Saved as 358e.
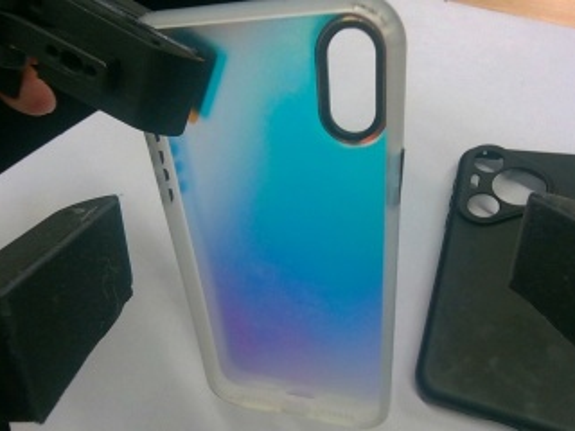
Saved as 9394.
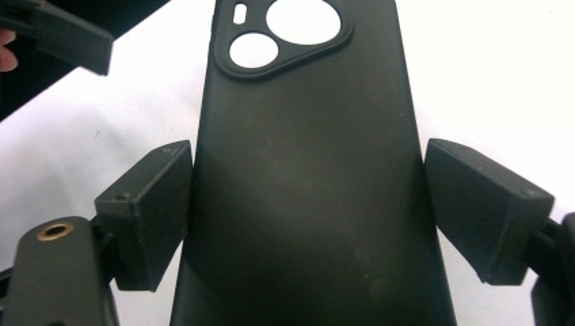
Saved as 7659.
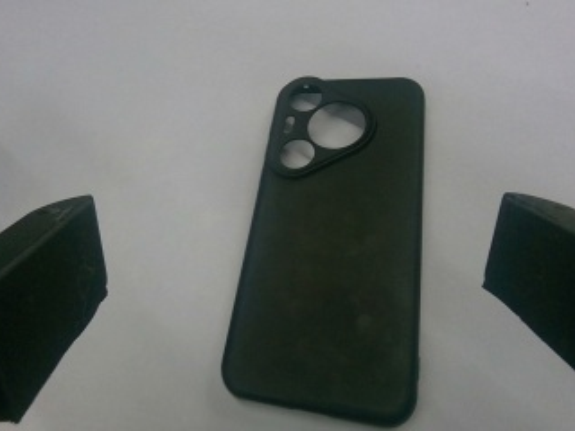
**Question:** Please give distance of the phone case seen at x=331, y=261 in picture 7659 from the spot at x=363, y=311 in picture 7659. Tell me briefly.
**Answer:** Close to 2.5 cm.

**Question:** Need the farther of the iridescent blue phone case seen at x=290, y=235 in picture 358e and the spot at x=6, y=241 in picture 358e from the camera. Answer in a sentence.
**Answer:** The spot at x=6, y=241 in picture 358e lies farther out.

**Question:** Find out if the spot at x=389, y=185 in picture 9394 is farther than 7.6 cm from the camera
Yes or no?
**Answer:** yes

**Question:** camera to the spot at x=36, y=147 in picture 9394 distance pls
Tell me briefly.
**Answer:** 31.7 cm from the camera.

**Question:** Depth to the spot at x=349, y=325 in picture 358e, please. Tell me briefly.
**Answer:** Somewhere near 14.0 cm.

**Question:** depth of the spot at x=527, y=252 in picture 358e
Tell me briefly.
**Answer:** Roughly 8.3 cm.

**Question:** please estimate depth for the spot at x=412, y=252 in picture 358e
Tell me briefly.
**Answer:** Somewhere near 23.5 cm.

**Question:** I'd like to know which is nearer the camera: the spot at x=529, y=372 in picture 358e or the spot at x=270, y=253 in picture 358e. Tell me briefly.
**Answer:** the spot at x=270, y=253 in picture 358e

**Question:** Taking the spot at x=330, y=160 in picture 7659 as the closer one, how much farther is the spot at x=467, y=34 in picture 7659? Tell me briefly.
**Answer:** By about 3.2 cm.

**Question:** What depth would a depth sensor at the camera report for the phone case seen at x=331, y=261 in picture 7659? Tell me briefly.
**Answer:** About 17.0 cm from the camera.

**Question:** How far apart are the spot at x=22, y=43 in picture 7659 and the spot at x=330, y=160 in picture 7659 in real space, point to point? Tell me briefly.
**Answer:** Looks like 29.3 cm.

